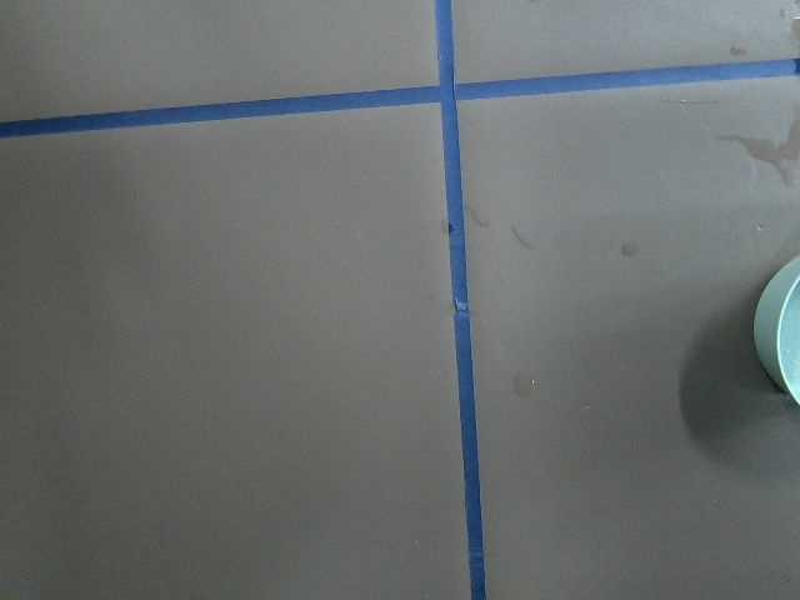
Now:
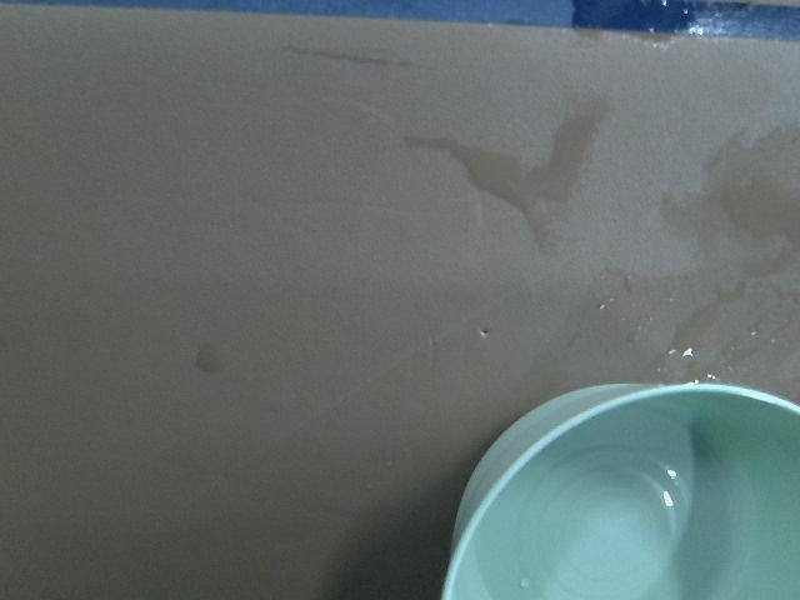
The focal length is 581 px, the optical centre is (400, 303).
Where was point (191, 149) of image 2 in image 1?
[617, 152]
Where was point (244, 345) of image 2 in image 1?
[644, 242]
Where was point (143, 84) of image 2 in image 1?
[594, 125]
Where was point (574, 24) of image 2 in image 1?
[796, 73]
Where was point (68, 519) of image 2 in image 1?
[564, 331]
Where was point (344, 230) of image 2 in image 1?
[689, 183]
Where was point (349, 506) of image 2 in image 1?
[697, 318]
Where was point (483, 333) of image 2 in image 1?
[759, 227]
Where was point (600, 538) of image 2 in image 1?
out of view
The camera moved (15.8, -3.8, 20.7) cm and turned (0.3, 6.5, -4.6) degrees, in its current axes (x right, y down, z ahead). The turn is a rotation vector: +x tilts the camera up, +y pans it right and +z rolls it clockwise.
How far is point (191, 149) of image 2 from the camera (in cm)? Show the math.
In image 1: (617, 152)
Lens distortion: small
Without the rotation = (617, 152) rotated by (-0.3, -6.5, 4.6) degrees = (555, 175)
Disparity in x = 555 - 191 = 364 px
Pixels from centre = 555 - 400 = 155 px
Depth = (focal length · move right - pixels from centre · move ahead) / disparity = (581 · 15.8 - 155 · 20.7) / 364 = (9179.8 - 3208.5) / 364 = 5971.3 / 364 = 16.4 cm
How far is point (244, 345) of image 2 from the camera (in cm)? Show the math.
In image 1: (644, 242)
Lens distortion: small
Without the rotation = (644, 242) rotated by (-0.3, -6.5, 4.6) degrees = (573, 264)
Disparity in x = 573 - 244 = 329 px
Pixels from centre = 573 - 400 = 173 px
Depth = (focal length · move right - pixels from centre · move ahead) / disparity = (581 · 15.8 - 173 · 20.7) / 329 = (9179.8 - 3581.1) / 329 = 5598.7 / 329 = 17.0 cm
